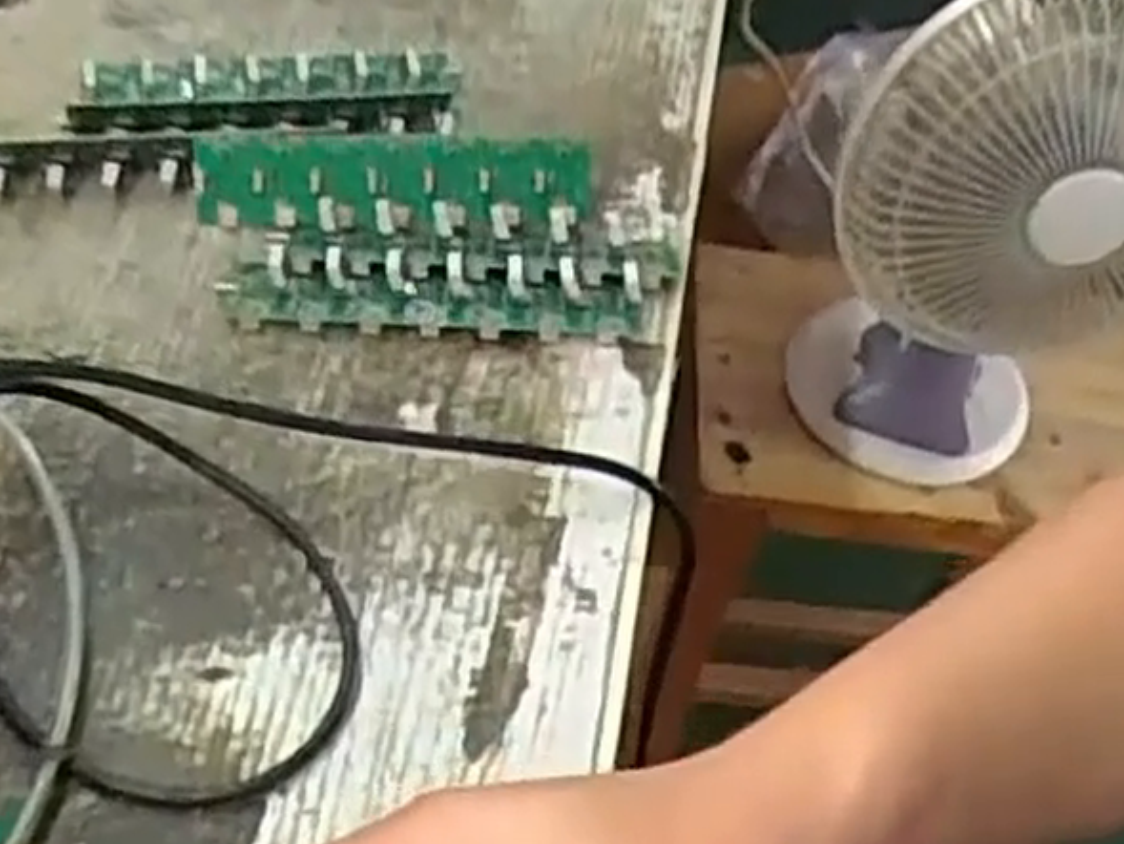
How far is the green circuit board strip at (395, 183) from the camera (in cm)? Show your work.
Endpoints: (194, 183), (592, 183)
Actual size ~ 13.9 cm
Apparent size = 592 - 194 = 398 px
Focal length ~ 1480 px
Distance from the camera = focal length * actual size / apparent size = 1480 * 13.9 / 398 = 51.7 cm
